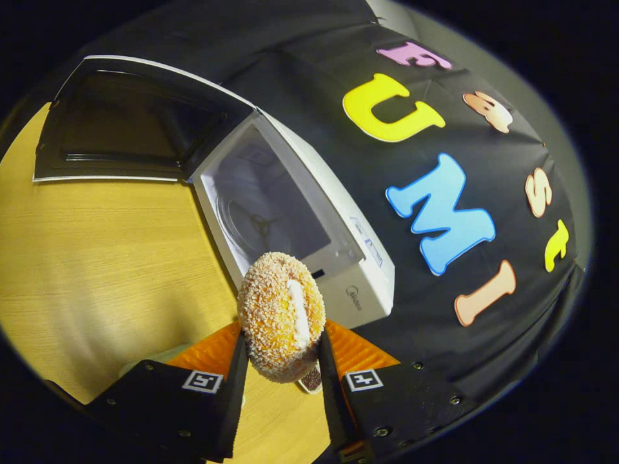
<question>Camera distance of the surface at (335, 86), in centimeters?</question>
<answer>56.5 cm</answer>
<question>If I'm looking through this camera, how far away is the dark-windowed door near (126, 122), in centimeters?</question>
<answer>15.7 cm</answer>
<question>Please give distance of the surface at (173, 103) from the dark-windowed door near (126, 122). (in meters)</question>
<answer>0.075 m</answer>
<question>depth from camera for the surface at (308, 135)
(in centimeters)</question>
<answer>63.0 cm</answer>
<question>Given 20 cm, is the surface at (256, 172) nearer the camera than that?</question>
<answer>No</answer>
